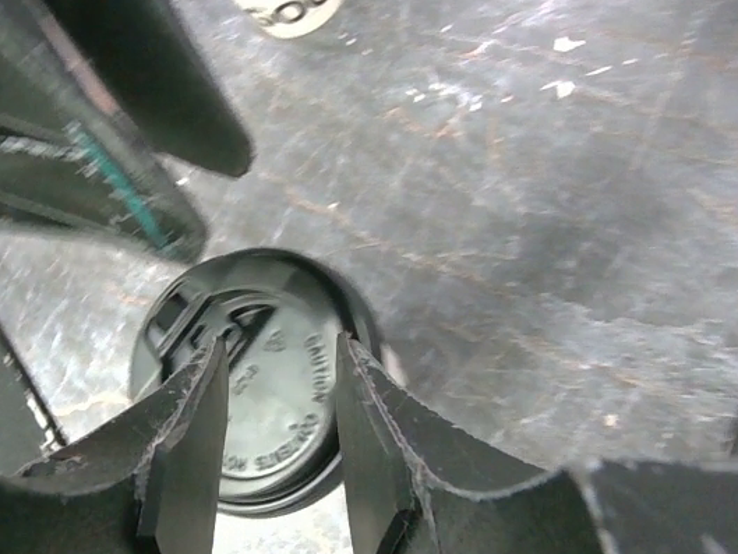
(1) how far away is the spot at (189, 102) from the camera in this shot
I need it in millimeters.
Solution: Close to 167 mm.
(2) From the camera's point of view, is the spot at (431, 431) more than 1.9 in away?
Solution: yes
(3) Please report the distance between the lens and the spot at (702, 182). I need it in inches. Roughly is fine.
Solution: Roughly 11 in.
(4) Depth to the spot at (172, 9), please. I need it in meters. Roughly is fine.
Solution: Its depth is about 0.16 m.
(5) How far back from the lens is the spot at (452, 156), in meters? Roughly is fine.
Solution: I'd estimate 0.32 m.
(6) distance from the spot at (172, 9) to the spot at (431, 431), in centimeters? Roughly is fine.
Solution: Somewhere around 13 cm.
